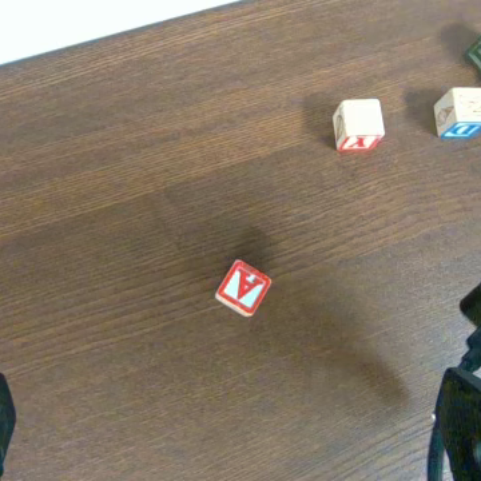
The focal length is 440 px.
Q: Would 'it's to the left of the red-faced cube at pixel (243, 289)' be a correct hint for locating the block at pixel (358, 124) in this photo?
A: no
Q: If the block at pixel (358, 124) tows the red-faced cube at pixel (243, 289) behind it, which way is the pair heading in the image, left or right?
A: right
